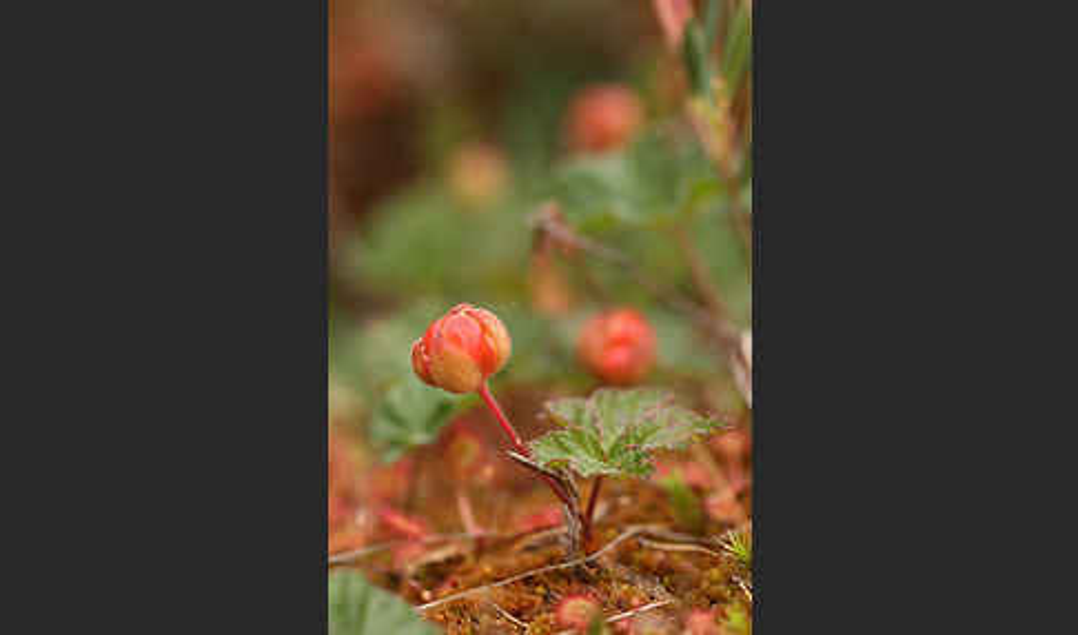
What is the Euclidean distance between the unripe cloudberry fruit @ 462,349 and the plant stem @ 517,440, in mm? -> 20
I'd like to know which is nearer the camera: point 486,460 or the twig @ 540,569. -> twig @ 540,569
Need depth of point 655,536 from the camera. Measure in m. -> 0.29
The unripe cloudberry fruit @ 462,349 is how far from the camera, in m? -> 0.27
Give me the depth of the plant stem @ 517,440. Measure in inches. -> 10
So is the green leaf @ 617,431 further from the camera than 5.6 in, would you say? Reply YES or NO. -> YES
